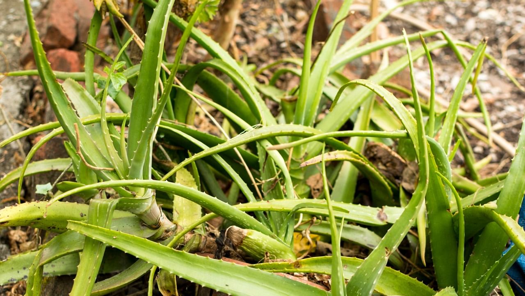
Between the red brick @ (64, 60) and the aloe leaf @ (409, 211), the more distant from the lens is the red brick.
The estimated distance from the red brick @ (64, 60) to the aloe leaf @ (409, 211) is 103 cm.
